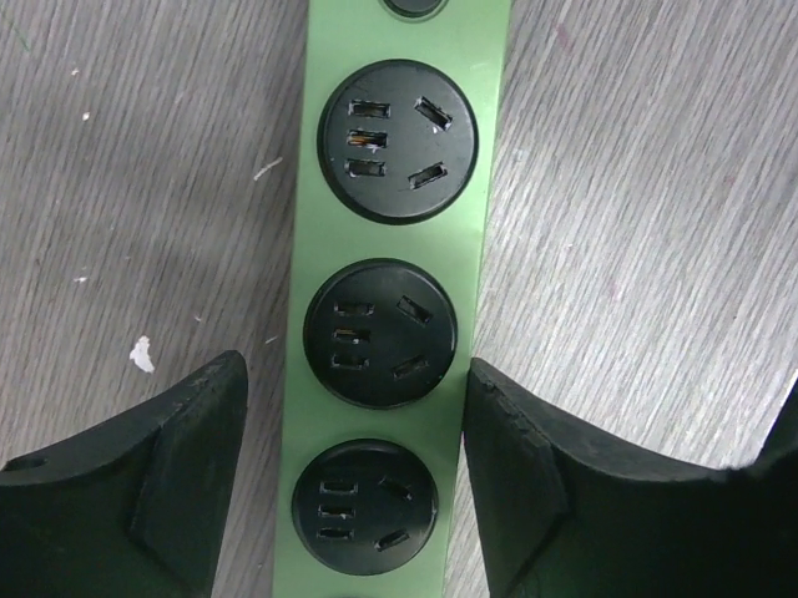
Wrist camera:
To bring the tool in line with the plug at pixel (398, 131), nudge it right.
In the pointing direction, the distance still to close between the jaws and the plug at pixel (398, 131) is 24 millimetres.
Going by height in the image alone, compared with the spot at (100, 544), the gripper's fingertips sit higher.
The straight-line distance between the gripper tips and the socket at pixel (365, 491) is 34 millimetres.
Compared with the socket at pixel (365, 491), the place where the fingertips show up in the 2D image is higher.
